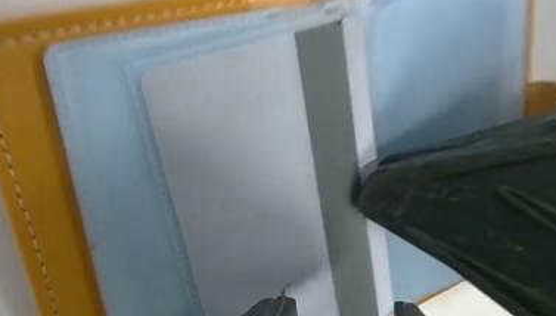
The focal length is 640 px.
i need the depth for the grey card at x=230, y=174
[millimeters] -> 152
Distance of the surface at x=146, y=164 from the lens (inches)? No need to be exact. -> 6
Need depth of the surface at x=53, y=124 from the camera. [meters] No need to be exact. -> 0.13
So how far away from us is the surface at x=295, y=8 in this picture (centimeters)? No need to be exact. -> 15
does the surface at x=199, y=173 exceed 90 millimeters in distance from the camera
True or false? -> true
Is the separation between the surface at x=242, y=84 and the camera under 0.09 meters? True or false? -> false
